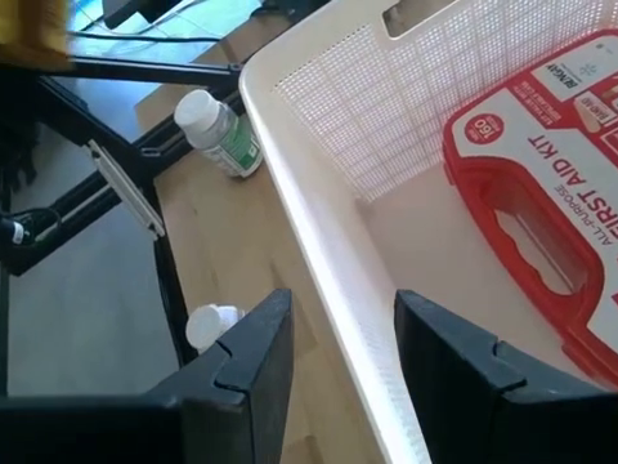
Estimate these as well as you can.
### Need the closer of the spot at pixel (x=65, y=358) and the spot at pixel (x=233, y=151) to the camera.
For the spot at pixel (x=65, y=358) versus the spot at pixel (x=233, y=151), closer to the camera is the spot at pixel (x=233, y=151).

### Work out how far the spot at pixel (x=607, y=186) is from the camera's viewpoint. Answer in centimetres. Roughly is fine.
The depth of the spot at pixel (x=607, y=186) is 28cm.

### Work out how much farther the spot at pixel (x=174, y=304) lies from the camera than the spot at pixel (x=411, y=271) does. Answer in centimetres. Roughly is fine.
Along the optical axis, the spot at pixel (x=174, y=304) is offset behind the spot at pixel (x=411, y=271) by 12cm.

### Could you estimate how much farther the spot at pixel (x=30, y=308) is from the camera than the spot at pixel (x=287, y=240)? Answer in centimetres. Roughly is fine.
Compared with the spot at pixel (x=287, y=240), the spot at pixel (x=30, y=308) is farther from the lens by 147cm.

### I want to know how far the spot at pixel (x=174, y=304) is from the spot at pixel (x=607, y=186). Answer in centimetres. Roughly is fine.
The segment joining the spot at pixel (x=174, y=304) and the spot at pixel (x=607, y=186) has a length of 45cm.

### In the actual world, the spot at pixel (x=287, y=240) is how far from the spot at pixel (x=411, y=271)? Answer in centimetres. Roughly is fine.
Measured in 3D, the distance from the spot at pixel (x=287, y=240) to the spot at pixel (x=411, y=271) is 15cm.

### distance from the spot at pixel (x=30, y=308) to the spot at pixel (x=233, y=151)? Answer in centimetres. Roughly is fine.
The direct distance between the spot at pixel (x=30, y=308) and the spot at pixel (x=233, y=151) works out to 195cm.

